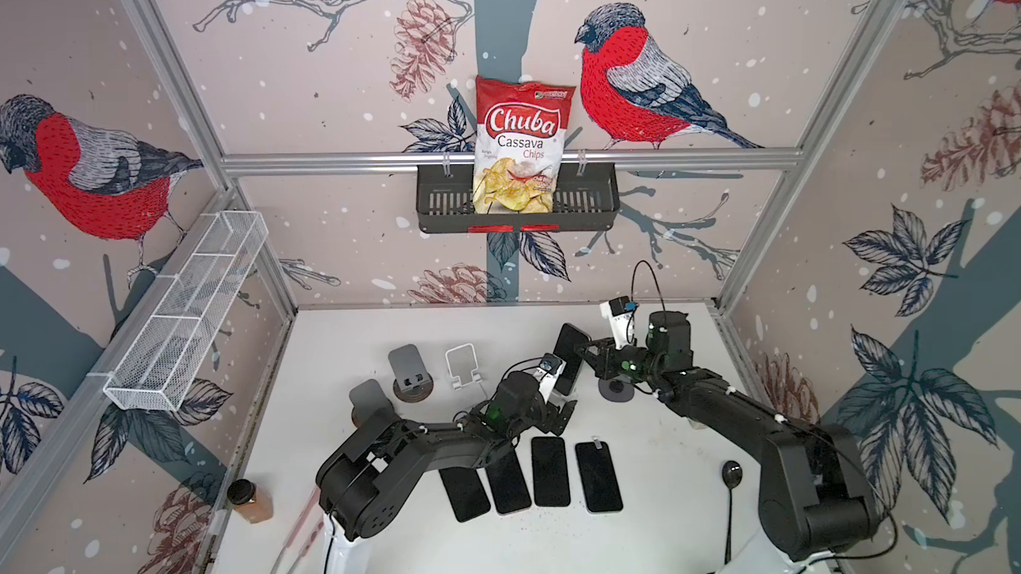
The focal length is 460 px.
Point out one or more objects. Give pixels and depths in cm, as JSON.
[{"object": "black phone", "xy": [595, 465], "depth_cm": 97.6}, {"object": "grey round phone stand", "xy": [619, 393], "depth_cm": 105.8}, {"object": "purple edged phone on stand", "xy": [509, 492], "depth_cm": 90.2}, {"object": "red cassava chips bag", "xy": [515, 171], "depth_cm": 88.0}, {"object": "white wire phone stand", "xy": [462, 362], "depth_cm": 99.7}, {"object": "white wire mesh basket", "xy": [154, 367], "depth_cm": 71.5}]
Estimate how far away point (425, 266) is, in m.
1.190
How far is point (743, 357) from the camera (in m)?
1.182
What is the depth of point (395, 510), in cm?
53.6
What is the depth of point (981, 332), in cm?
61.0
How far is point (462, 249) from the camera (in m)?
1.155
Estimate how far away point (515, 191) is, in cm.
88.3
